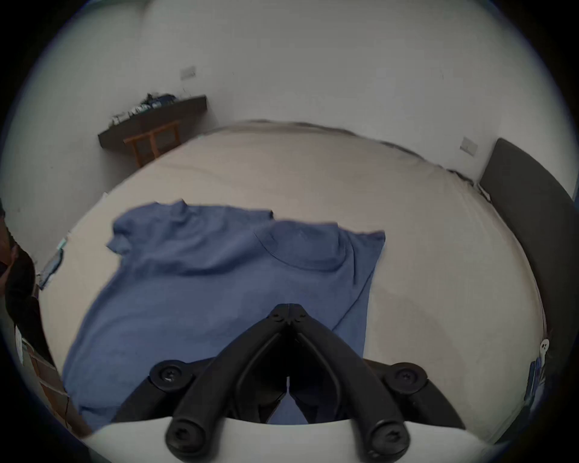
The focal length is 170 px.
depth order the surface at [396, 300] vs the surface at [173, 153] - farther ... surface at [173, 153]
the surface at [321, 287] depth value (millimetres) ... 223
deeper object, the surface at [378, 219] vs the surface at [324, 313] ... surface at [378, 219]
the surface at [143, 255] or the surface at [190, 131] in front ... surface at [143, 255]
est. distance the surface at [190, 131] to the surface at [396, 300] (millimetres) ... 1755
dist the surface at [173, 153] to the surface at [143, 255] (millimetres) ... 613
